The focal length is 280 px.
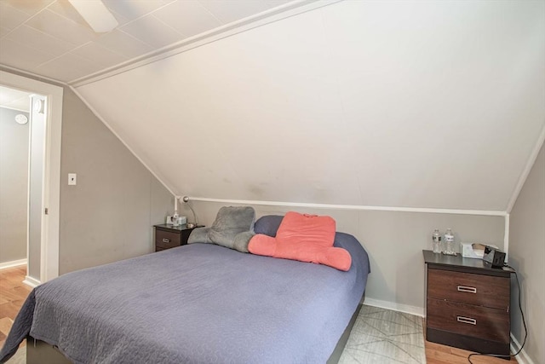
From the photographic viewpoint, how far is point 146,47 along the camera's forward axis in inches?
80.3

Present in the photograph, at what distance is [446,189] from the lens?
2.29 m

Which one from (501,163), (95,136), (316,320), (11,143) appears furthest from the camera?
(11,143)

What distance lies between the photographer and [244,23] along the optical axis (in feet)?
5.53

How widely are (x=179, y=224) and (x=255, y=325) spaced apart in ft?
9.08

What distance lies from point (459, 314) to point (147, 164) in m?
3.59

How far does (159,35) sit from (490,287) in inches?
115

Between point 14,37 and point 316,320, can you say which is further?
point 14,37

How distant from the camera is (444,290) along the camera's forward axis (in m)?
2.12

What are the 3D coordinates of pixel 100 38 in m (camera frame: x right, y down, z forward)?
(-1.20, -1.00, 1.94)

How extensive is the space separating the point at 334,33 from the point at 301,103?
55 cm

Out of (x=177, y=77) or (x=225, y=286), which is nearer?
(x=225, y=286)

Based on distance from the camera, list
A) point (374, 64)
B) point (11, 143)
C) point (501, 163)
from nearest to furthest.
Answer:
point (374, 64), point (501, 163), point (11, 143)

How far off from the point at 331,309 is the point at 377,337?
931mm

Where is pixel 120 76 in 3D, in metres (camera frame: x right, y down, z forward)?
(-1.38, -0.96, 2.52)

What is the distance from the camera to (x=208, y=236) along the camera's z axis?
9.21 feet

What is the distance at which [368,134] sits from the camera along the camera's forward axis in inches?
82.2

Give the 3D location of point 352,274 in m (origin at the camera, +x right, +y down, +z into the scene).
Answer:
(0.59, 0.69, 2.06)

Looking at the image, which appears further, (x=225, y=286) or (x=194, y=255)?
(x=194, y=255)

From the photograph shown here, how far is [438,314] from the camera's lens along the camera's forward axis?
213 cm

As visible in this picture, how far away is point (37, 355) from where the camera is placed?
1639 millimetres

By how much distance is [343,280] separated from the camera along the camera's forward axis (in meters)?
1.92

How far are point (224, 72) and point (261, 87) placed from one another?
302mm
